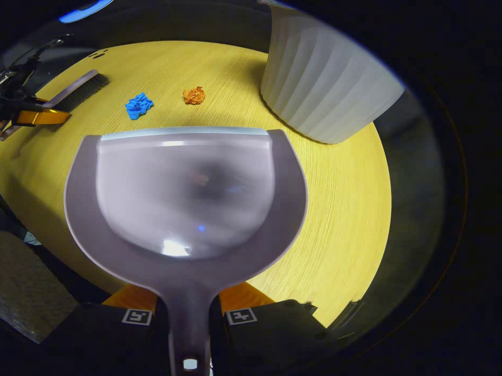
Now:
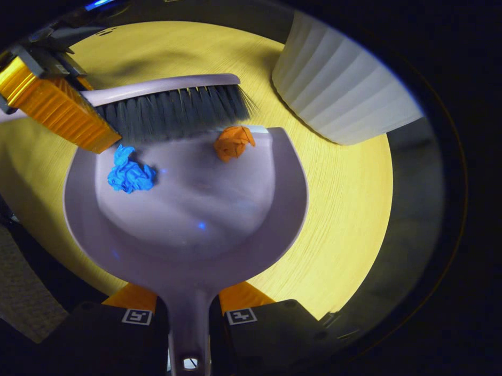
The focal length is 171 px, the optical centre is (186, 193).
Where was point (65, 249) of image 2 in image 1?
[87, 265]
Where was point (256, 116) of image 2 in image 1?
hidden
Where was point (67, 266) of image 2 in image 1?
[89, 282]
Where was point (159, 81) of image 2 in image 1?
moved
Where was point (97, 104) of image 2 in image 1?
moved
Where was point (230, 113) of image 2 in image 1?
moved
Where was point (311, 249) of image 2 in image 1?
[319, 242]
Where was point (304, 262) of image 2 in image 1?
[316, 254]
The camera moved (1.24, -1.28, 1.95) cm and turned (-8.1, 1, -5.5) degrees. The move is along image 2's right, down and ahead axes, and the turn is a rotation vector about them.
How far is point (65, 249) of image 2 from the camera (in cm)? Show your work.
Same point in image 1: (87, 265)
Lens distortion: too large to triangulate
Estimated depth ≈ 16.2 cm
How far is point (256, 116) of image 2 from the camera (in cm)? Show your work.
Same point in image 1: hidden, so can't triangulate
Estimated depth ≈ 18.0 cm
